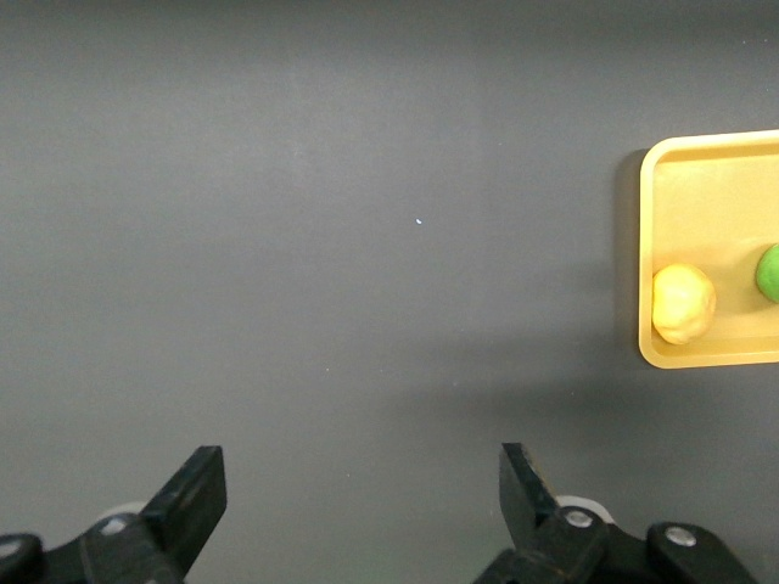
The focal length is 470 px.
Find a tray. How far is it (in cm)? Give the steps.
Position in the image: (710, 187)
Edges: (709, 136), (709, 365)
Size in pixels = 365 − 136 = 229 px
Actual size ≈ 26.3 cm
Depth = focal length × actual size / size in pixels = 470 × 26.3 / 229 = 54.0 cm
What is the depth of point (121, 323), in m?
0.592
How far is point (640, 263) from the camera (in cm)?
54.1
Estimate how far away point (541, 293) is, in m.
0.573
